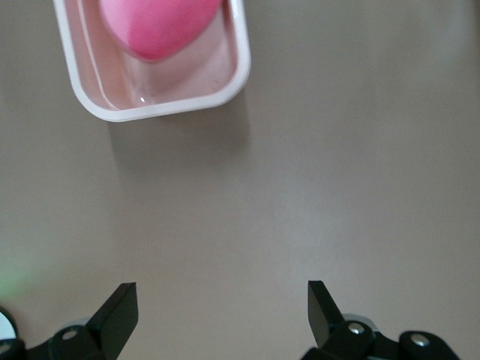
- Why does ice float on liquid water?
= Ice is less dense than liquid water because its molecules spread out as it freezes.
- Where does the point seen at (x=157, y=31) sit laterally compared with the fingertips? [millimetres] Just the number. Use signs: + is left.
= 100
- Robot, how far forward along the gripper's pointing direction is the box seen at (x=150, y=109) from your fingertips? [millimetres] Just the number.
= 225
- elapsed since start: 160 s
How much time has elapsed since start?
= 160 s
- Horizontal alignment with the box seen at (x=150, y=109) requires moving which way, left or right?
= left
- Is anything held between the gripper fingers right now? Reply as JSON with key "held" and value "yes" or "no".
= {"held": "no"}
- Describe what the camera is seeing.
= A smooth pink object sits in a pale pink, white-rimmed container on a plain greyish-beige surface, with two black gripper fingers at the bottom edge.
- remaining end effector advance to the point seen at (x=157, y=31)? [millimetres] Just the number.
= 254
